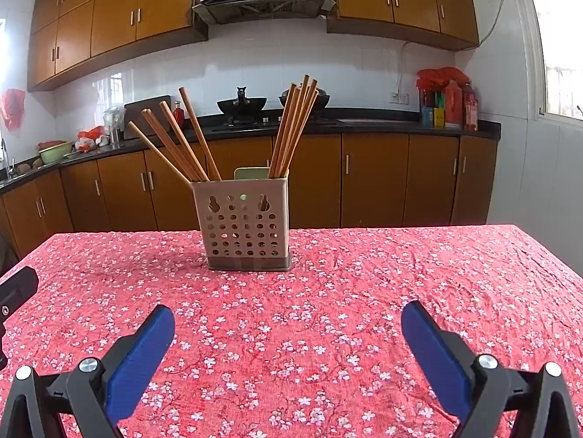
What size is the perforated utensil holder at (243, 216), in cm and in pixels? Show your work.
Real size: about 12.4 cm
Opposite edges: (200, 228), (288, 223)
Size in the image = sqrt((288 - 200)^2 + (228 - 223)^2) = 88 px
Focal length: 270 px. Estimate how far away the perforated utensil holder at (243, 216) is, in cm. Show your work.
Depth = focal length * real size / size in the image = 270 * 12.4 / 88 = 38.0 cm
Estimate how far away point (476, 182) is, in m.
1.489
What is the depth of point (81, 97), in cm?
164.3
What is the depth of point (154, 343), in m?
0.089
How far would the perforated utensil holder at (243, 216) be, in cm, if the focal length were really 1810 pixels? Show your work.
Depth = focal length * real size / size in the image = 1810 * 12.4 / 88 = 255.0 cm
